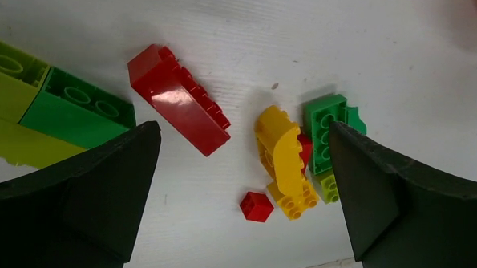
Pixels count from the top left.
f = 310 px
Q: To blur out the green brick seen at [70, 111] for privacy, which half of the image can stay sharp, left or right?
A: Right
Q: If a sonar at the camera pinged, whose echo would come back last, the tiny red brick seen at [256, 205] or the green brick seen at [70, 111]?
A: The tiny red brick
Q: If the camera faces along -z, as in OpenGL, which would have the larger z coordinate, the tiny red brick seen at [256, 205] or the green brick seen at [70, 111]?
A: The green brick
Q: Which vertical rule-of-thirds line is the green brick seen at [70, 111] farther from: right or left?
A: Right
